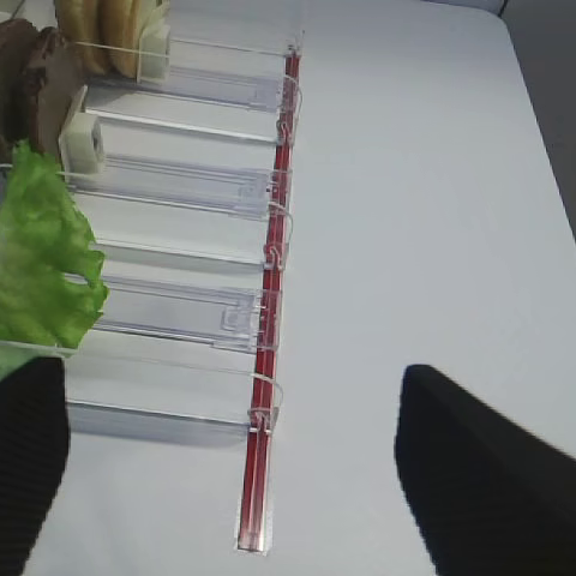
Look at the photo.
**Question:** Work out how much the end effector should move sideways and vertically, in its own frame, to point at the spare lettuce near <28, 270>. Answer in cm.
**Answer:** 9.8 to the left / 3.3 down

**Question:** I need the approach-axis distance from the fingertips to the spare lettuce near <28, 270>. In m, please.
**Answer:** 0.151

